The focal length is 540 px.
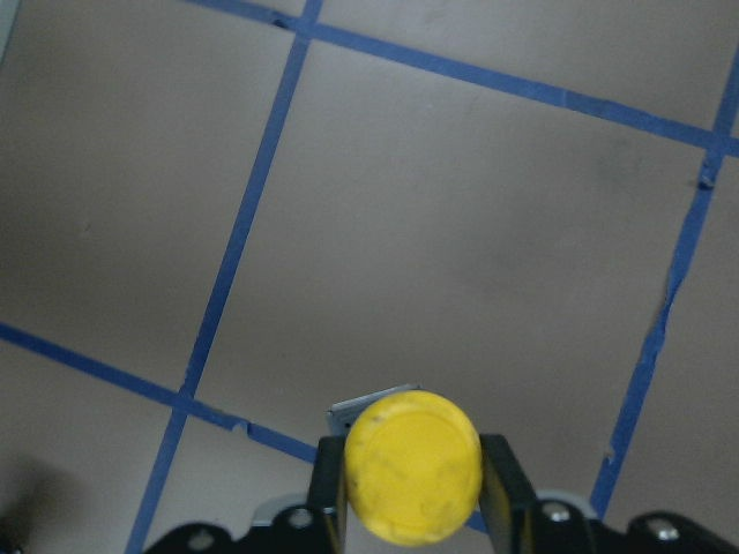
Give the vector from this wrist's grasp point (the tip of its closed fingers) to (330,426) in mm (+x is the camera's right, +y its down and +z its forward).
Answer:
(-27, -3, 38)

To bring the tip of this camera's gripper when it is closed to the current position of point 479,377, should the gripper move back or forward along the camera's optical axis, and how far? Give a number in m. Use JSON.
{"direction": "forward", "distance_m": 0.141}

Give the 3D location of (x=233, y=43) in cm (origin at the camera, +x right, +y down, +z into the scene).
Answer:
(-8.4, -14.3, 32.7)

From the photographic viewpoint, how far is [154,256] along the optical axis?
328 mm

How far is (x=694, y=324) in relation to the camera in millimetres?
288

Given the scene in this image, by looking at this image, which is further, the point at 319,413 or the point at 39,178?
the point at 39,178

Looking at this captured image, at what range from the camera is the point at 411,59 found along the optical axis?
31.3 centimetres

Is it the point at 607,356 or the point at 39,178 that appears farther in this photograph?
the point at 39,178

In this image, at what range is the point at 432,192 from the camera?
1.013 feet

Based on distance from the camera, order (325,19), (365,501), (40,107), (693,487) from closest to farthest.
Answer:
1. (365,501)
2. (693,487)
3. (325,19)
4. (40,107)

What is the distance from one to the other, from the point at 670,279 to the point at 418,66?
184 millimetres

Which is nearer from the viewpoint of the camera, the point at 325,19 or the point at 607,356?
the point at 607,356

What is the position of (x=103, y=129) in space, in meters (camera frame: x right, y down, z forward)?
(-0.168, -0.092, 0.336)

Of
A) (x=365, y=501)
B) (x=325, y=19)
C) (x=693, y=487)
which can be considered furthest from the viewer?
(x=325, y=19)

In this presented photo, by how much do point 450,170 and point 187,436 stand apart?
221 mm

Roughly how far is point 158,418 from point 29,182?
0.563 feet

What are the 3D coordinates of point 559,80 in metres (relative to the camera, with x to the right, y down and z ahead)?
(0.105, -0.111, 0.302)

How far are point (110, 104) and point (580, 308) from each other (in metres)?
0.309

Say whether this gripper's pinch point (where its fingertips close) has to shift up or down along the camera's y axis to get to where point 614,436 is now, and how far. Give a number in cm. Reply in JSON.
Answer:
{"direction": "down", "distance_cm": 2.9}

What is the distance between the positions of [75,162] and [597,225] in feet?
1.039

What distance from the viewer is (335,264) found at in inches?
12.37

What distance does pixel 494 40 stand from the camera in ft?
1.008

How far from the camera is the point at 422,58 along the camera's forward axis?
31.2 cm

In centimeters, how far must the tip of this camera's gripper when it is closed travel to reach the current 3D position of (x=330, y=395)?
15.6

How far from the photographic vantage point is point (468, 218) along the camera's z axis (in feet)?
1.002

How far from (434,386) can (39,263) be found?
0.257 meters

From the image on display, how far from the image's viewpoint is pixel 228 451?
0.318 metres
